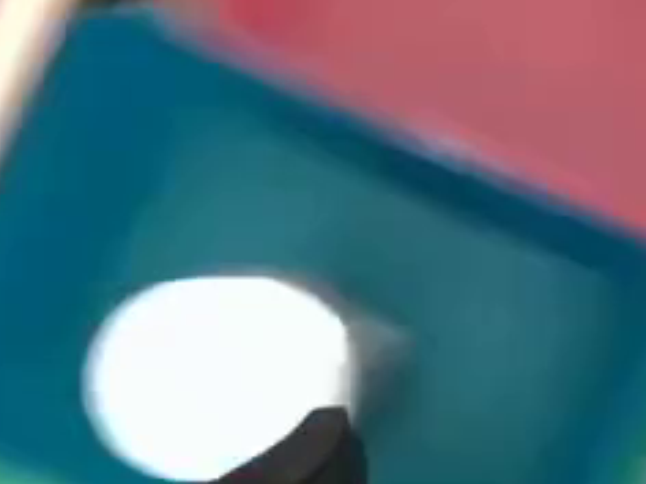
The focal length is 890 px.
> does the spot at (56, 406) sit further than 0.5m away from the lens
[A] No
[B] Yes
A
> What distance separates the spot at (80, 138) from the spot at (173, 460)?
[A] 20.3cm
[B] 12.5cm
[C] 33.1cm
B
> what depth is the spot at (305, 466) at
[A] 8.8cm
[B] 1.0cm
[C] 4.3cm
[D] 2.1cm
A
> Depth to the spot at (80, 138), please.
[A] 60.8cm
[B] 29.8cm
B
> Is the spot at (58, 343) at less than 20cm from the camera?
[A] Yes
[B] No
B
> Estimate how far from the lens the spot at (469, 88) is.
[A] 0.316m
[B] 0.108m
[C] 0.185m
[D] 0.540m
A
